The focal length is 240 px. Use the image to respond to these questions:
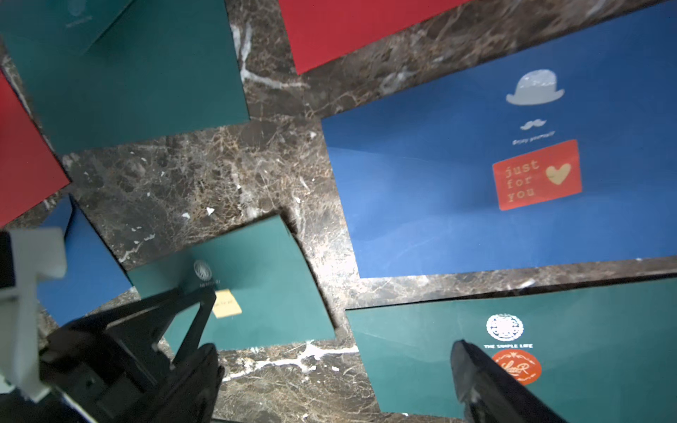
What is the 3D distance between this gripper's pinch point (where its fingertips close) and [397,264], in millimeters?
87

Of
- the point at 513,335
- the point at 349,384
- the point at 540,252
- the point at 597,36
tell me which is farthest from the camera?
the point at 349,384

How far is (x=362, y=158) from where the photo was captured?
15.1cm

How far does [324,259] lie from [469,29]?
0.509ft

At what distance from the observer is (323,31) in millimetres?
134

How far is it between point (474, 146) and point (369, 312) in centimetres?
13.3

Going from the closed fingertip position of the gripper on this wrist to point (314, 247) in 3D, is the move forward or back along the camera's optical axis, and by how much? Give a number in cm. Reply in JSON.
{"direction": "forward", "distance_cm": 9.0}

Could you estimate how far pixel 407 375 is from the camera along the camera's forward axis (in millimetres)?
200

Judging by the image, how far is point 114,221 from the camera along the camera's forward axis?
0.790ft

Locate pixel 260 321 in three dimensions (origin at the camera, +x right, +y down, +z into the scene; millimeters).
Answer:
(-72, 94, 230)

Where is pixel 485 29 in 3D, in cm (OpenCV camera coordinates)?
(7.3, -8.6, 11.5)

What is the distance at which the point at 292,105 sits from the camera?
15.3cm

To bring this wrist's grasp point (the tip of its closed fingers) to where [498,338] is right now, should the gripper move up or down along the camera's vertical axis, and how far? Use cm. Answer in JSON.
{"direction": "down", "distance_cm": 2.8}

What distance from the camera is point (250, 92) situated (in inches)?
6.22

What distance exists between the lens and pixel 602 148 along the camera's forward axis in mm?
116

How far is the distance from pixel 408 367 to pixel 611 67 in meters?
0.211

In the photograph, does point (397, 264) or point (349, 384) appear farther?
point (349, 384)

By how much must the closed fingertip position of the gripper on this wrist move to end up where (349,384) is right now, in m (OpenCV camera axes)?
(0.013, 0.097, 0.130)

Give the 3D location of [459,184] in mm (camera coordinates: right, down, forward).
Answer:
(73, -18, 140)

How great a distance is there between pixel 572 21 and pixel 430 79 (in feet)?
0.199

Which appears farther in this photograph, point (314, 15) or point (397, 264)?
point (397, 264)

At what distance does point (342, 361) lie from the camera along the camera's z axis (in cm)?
21.8

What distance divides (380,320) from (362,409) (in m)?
0.107

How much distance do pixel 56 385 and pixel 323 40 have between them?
22.7 centimetres

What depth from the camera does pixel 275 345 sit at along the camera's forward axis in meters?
0.235

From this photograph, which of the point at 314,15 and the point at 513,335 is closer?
the point at 314,15

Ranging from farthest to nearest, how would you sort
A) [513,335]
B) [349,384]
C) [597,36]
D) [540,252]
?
[349,384], [513,335], [540,252], [597,36]
